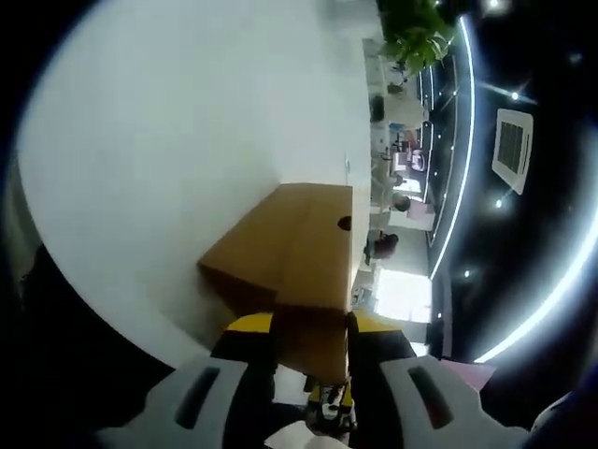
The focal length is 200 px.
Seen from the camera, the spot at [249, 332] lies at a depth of 0.084 m.
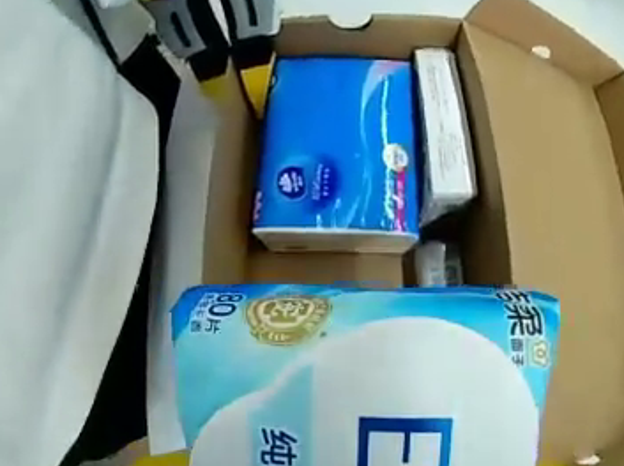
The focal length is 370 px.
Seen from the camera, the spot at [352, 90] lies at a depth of 0.234 m.
